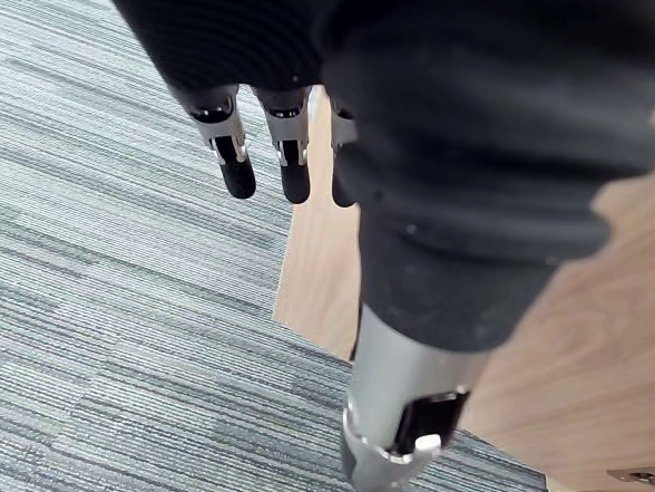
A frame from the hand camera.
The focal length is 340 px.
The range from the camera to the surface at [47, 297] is 0.441 m.
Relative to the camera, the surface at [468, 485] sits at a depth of 0.424 m.
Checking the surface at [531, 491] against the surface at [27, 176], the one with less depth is the surface at [531, 491].
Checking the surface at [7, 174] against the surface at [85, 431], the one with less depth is the surface at [85, 431].
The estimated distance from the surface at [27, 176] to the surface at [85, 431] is 0.403 m.
